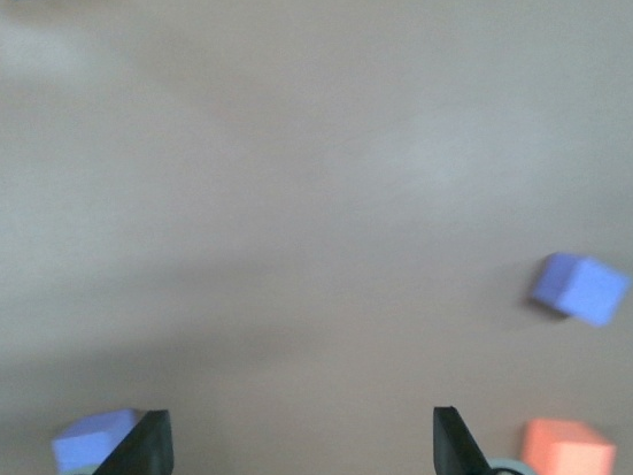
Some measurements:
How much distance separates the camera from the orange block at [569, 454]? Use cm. I'd say 48.1 centimetres.
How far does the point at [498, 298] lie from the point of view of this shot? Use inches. I'd say 20.6 inches.
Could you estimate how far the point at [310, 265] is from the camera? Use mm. 523 millimetres.
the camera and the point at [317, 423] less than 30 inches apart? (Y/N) Y
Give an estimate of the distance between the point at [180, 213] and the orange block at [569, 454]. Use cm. Roughly 52.3 centimetres.
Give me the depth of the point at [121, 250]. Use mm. It's roughly 526 millimetres from the lens.
